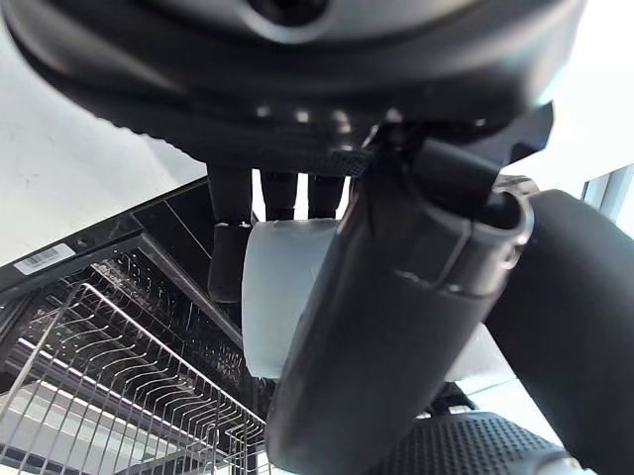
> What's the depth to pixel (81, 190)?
About 24.9 centimeters
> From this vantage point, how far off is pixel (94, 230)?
About 28.1 centimeters
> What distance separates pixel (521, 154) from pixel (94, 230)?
About 33.8 centimeters
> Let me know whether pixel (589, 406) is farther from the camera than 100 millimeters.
No
